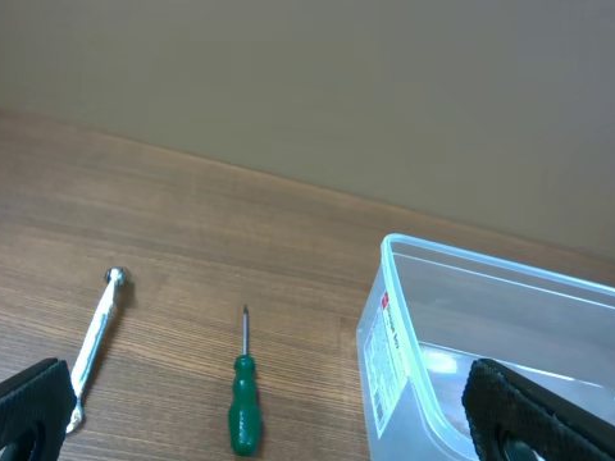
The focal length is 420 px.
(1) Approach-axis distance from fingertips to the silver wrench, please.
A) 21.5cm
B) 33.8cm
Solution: A
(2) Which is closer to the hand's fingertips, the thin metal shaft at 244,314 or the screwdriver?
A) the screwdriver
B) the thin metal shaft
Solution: A
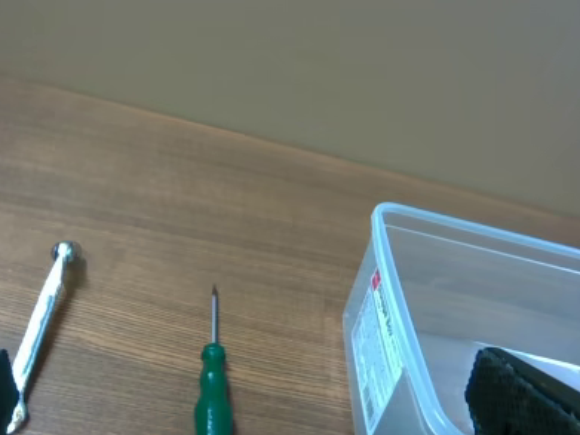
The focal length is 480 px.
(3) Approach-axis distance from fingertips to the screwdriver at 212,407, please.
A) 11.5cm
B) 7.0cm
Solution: A
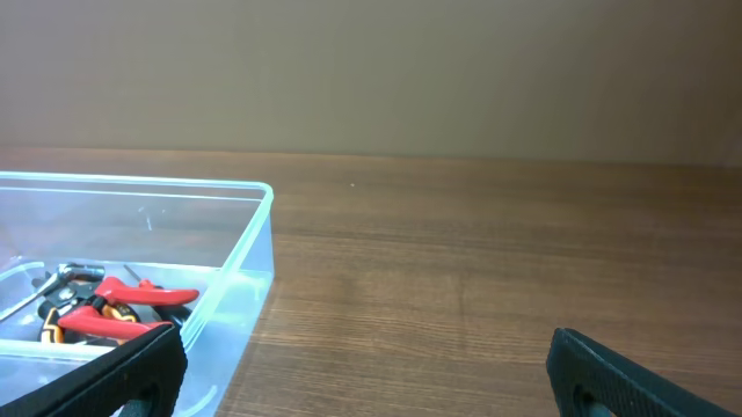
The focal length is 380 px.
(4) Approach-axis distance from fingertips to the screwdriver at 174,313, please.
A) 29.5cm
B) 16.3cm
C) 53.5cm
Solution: B
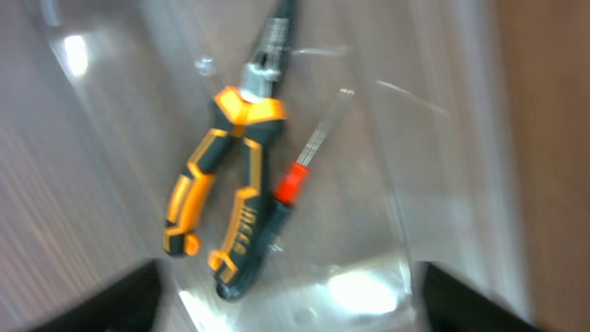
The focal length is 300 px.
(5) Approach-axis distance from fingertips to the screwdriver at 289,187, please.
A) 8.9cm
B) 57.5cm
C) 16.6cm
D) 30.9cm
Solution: A
